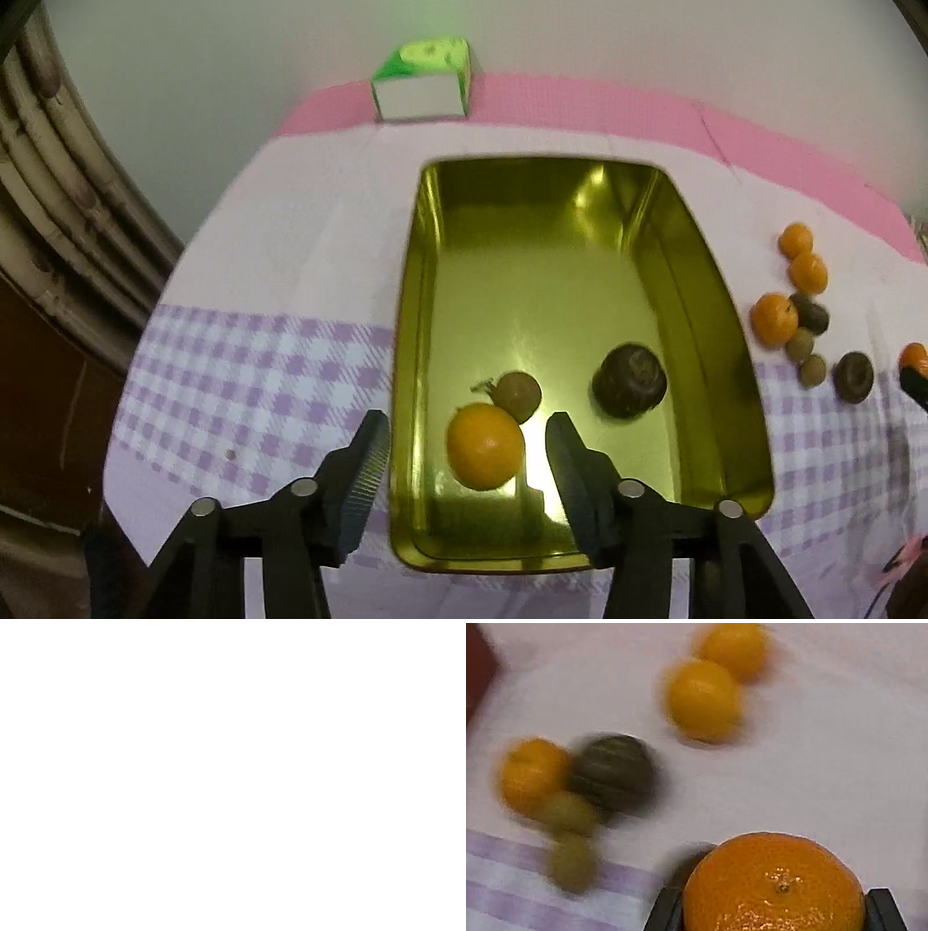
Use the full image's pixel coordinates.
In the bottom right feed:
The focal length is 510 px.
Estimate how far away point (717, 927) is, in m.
0.10
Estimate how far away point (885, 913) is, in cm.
10.3
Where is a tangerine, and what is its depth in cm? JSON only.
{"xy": [774, 919], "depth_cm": 10.0}
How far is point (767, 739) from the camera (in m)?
0.24
